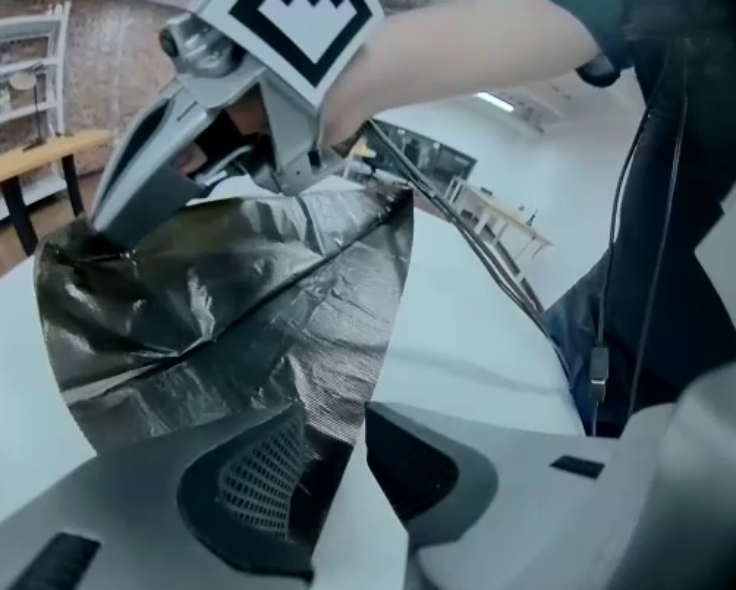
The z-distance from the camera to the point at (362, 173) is 460.8 centimetres.
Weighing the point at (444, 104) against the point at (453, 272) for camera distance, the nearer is the point at (453, 272).
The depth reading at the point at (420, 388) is 16.7 centimetres.
